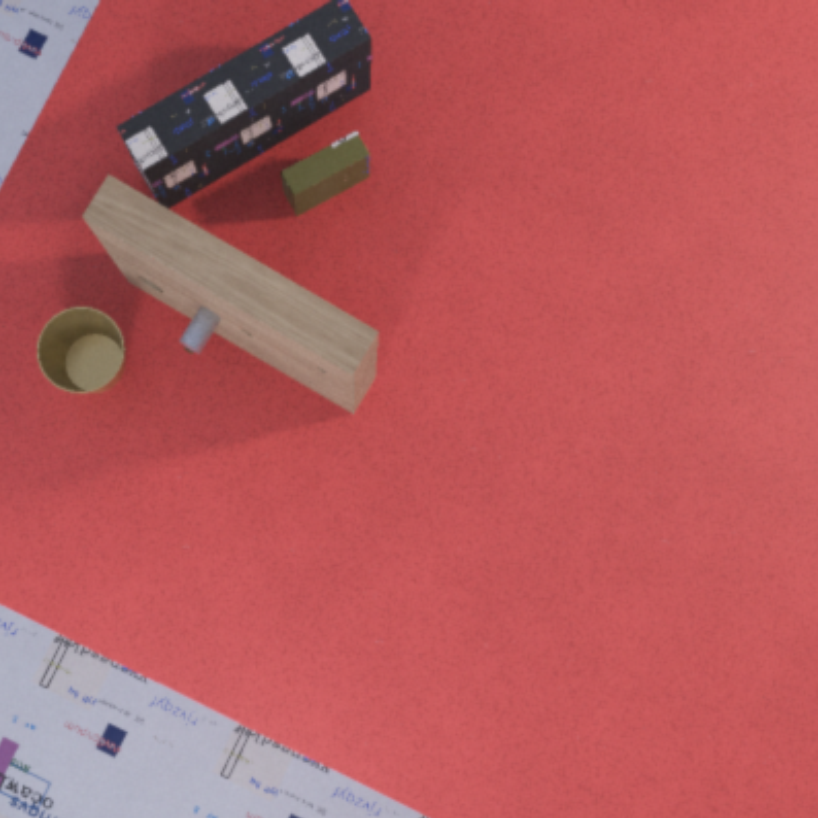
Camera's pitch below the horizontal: 80 deg
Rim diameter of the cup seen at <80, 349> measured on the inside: 6.6 cm
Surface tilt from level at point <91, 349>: 0 deg
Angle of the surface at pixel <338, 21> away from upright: 90 deg
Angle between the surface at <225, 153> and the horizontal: 90 deg
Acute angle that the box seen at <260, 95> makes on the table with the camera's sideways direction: 32 deg
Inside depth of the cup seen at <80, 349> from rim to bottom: 4.7 cm
